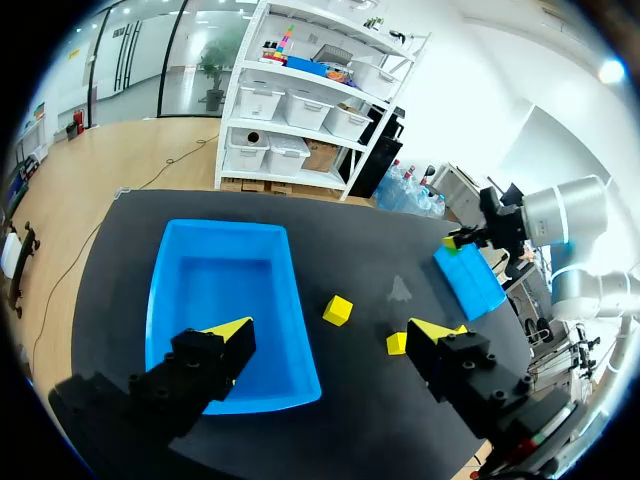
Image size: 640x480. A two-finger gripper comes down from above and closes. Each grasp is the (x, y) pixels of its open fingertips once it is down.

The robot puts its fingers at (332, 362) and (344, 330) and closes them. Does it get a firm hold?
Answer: No

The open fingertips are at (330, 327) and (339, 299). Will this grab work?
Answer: Yes

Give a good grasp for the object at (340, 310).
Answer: [[319, 305], [350, 320]]

